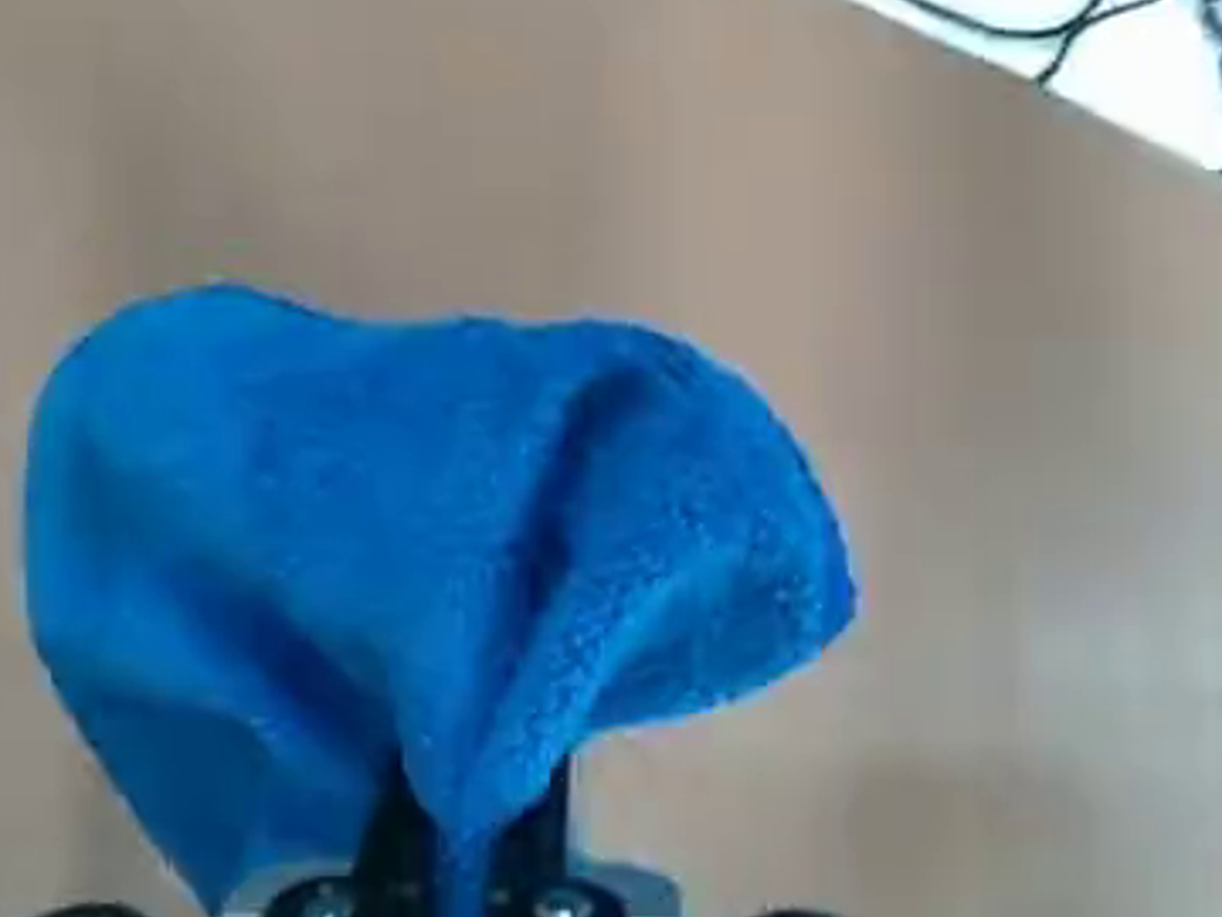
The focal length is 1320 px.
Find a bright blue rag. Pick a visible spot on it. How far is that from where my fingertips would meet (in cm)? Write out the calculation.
Where the fingertips would meet: at (486, 806), depth ≈ 15.6 cm
Bright blue rag: at (470, 545), depth ≈ 15.1 cm
Forward = object depth - fingertip depth = 15.1 - 15.6 = -0.5 cm
Right of the fingertips ≈ -0.2 cm
Down from the fingertips ≈ -3.2 cm
Straight-line distance = sqrt(forward^2 + right^2 + down^2) = sqrt((-0.5)^2 + (-0.2)^2 + (-3.2)^2) = 3.2 cm
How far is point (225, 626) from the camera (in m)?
0.165
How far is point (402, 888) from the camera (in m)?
0.118
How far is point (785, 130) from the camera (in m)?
0.504
